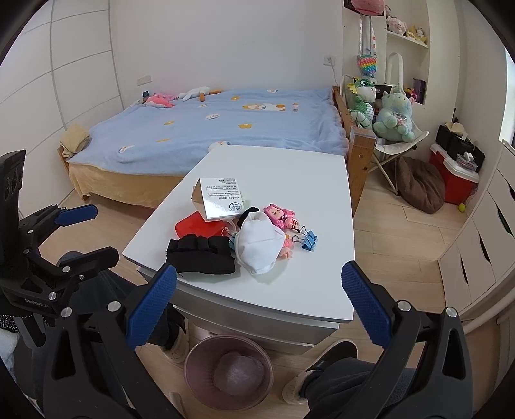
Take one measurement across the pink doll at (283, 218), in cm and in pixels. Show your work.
Physical span ~ 5.6 cm
Endpoints: (263, 211), (298, 224)
Span in pixels = sqrt((298 - 263)**2 + (224 - 211)**2) = 37 px
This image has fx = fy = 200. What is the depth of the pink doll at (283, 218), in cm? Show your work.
Depth = focal length * physical span / span in pixels = 200 * 5.6 / 37 = 30.3 cm
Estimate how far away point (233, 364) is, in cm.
47.3
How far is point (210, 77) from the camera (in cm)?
145.0
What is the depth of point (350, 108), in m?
1.045
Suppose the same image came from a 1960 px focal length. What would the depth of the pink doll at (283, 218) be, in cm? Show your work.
Depth = focal length * physical span / span in pixels = 1960 * 5.6 / 37 = 296.6 cm
